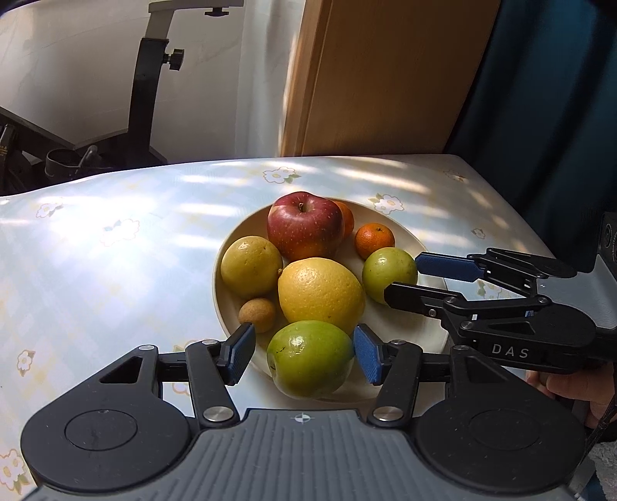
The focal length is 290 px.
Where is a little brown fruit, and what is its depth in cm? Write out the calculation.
Position in the image: (257, 314)
Opposite edges: (240, 309), (275, 319)
Apparent size = sqrt((275 - 240)**2 + (319 - 309)**2) = 36 px
True size ~ 2.6 cm
Distance from the camera = focal length * true size / apparent size = 290 * 2.6 / 36 = 20.9 cm
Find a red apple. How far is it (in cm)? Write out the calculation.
Position in the image: (305, 226)
Opposite edges: (267, 229), (343, 222)
Apparent size = sqrt((343 - 267)**2 + (229 - 222)**2) = 76 px
True size ~ 6.0 cm
Distance from the camera = focal length * true size / apparent size = 290 * 6.0 / 76 = 22.9 cm
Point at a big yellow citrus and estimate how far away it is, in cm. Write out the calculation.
Position in the image: (320, 291)
Opposite edges: (278, 284), (365, 302)
Apparent size = sqrt((365 - 278)**2 + (302 - 284)**2) = 89 px
True size ~ 5.9 cm
Distance from the camera = focal length * true size / apparent size = 290 * 5.9 / 89 = 19.2 cm
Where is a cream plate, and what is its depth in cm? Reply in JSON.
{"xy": [401, 332], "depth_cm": 22.7}
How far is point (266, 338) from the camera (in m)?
0.20
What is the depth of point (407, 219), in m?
0.33
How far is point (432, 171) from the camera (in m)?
0.43
